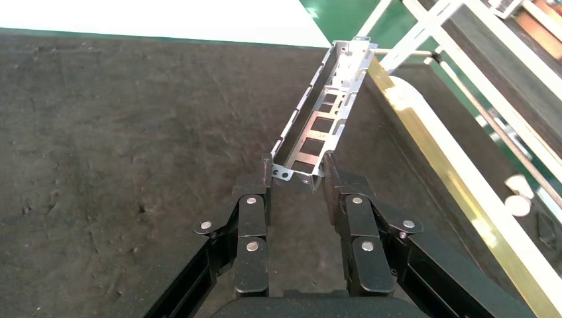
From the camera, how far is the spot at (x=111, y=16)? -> Estimated at 12.3 inches.
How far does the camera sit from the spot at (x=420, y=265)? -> Roughly 3.7 inches from the viewpoint.
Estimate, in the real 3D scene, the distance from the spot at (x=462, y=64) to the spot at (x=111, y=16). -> Close to 35.2 inches.
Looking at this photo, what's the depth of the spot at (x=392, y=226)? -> The camera is 4.1 inches from the spot at (x=392, y=226).
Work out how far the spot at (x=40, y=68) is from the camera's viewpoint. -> Estimated at 7.9 inches.
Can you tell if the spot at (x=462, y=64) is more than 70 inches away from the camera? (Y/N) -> N
